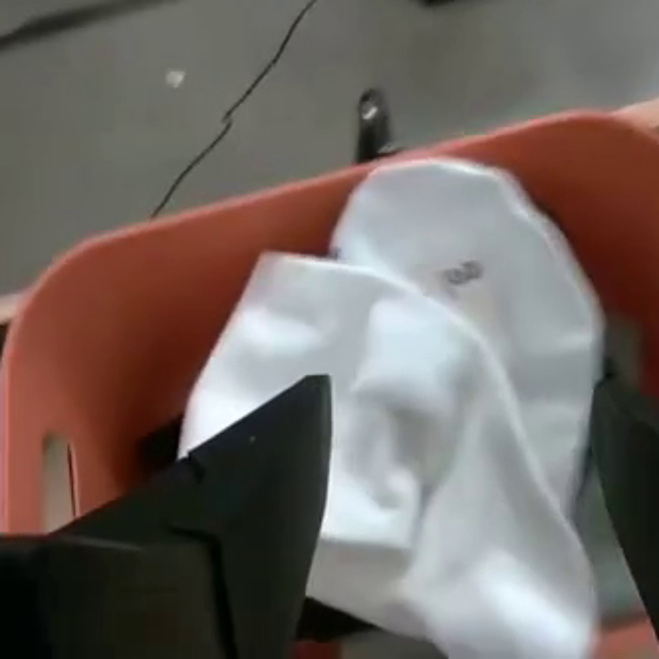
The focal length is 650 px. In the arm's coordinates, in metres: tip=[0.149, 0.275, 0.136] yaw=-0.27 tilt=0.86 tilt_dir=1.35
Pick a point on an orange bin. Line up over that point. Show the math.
Orange bin: pixel (124, 322)
Spot straight below the gripper: (462, 502)
Error right in the picture ≈ -0.103 m
Error up in the picture ≈ 0.056 m
Picture right, in the arm's axes = (cos(yaw), sin(yaw)) = (cos(-0.27), sin(-0.27)) = (0.964, -0.267)
Picture up, in the arm's axes = (-sin(yaw), cos(yaw)) = (0.267, 0.964)
Move = error right × picture right + error up × picture up = -0.103 × (0.964, -0.267) + 0.056 × (0.267, 0.964) = (-0.084, 0.081) m
New position = tip + move = (0.149, 0.275) + (-0.084, 0.081) = (0.065, 0.356) m
Length of the move = √((-0.084)² + 0.081²) = 0.117 m
Lined up already (within 0.02 m)? 0.117 ≥ 0.02, so no
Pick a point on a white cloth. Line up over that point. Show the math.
White cloth: pixel (441, 382)
Spot straight below the gripper: (462, 502)
Error right in the picture ≈ -0.004 m
Error up in the picture ≈ 0.029 m
Picture right, in the arm's axes = (cos(yaw), sin(yaw)) = (cos(-0.27), sin(-0.27)) = (0.964, -0.267)
Picture up, in the arm's axes = (-sin(yaw), cos(yaw)) = (0.267, 0.964)
Move = error right × picture right + error up × picture up = -0.004 × (0.964, -0.267) + 0.029 × (0.267, 0.964) = (0.004, 0.029) m
New position = tip + move = (0.149, 0.275) + (0.004, 0.029) = (0.153, 0.304) m
Length of the move = √(0.004² + 0.029²) = 0.029 m
Lined up already (within 0.02 m)? 0.029 ≥ 0.02, so no
